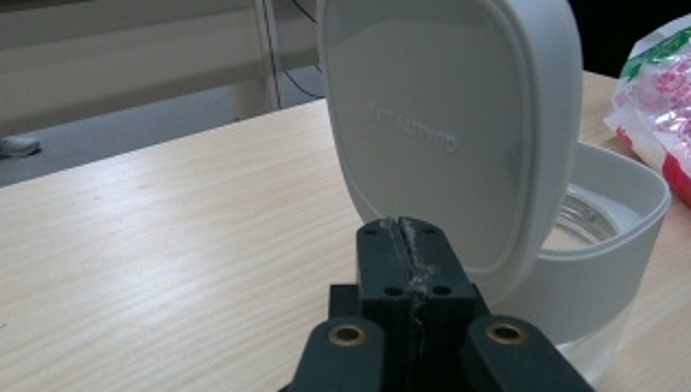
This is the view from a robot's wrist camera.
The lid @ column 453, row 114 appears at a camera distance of 4.1in.
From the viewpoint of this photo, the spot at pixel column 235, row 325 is 10.0in away.
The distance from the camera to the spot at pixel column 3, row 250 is 12.9in.
